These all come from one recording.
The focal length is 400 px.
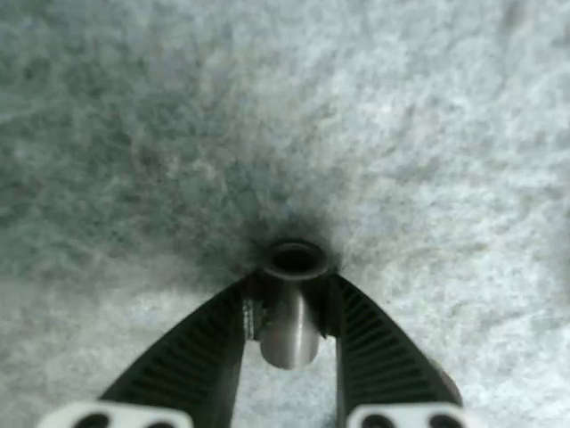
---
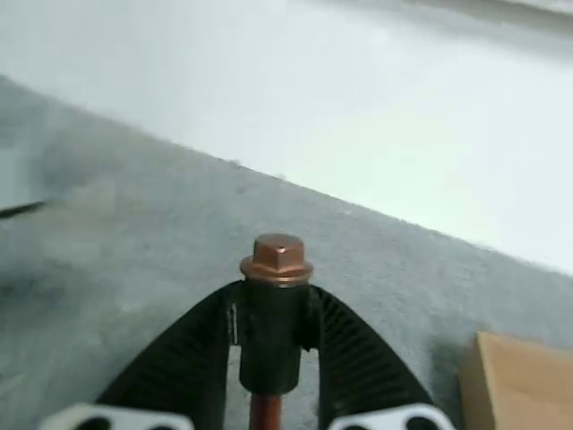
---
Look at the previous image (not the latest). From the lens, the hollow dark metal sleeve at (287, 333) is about 113mm away.
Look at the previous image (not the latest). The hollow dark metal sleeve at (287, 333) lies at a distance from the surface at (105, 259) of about 59mm.
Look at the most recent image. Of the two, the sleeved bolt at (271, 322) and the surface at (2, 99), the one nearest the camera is the sleeved bolt at (271, 322).
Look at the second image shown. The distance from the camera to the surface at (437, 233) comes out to 447mm.
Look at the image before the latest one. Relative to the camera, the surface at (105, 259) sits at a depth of 121mm.
